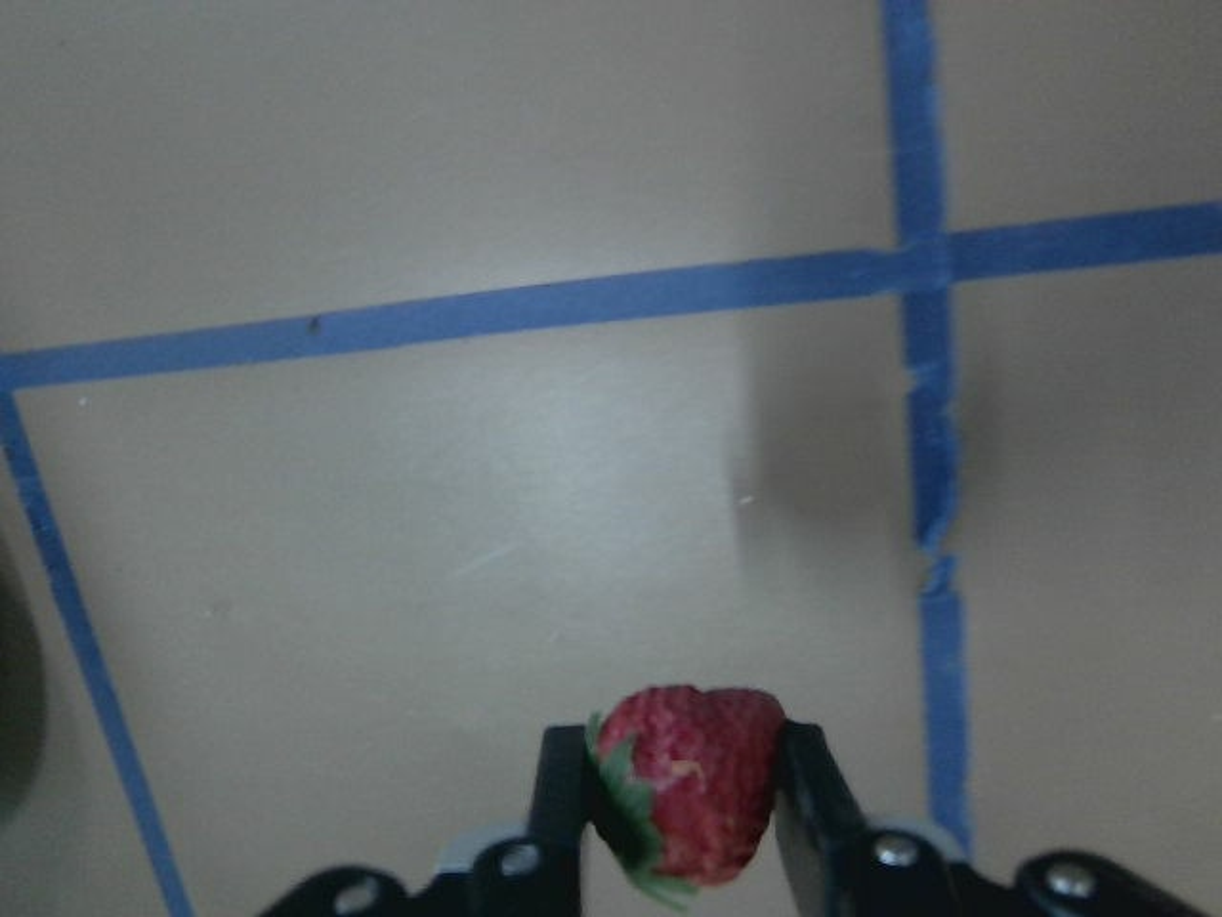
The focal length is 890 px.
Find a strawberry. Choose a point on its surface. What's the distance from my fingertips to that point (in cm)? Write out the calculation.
Where the fingertips would meet: at (681, 781), depth ≈ 16.0 cm
Strawberry: at (684, 755), depth ≈ 14.1 cm
Ahead = object depth - fingertip depth = 14.1 - 16.0 = -1.9 cm
Right of the fingertips ≈ -0.1 cm
Down from the fingertips ≈ -1.1 cm
Total distance = sqrt(ahead^2 + right^2 + down^2) = sqrt((-1.9)^2 + (-0.1)^2 + (-1.1)^2) = 2.2 cm
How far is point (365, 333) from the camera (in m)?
0.208
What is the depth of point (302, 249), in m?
0.206
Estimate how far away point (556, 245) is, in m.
0.192
